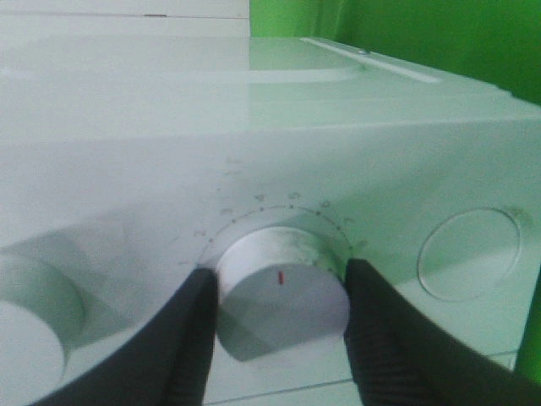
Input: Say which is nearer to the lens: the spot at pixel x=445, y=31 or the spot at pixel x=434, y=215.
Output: the spot at pixel x=434, y=215
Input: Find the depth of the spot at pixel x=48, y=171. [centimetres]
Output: 10.3 centimetres
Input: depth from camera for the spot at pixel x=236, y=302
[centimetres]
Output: 10.7 centimetres
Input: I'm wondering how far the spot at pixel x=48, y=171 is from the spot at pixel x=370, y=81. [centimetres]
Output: 12.5 centimetres
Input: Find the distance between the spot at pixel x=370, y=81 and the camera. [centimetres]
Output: 17.5 centimetres
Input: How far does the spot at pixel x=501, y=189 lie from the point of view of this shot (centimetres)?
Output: 12.6 centimetres
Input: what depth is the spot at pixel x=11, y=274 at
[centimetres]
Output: 10.3 centimetres
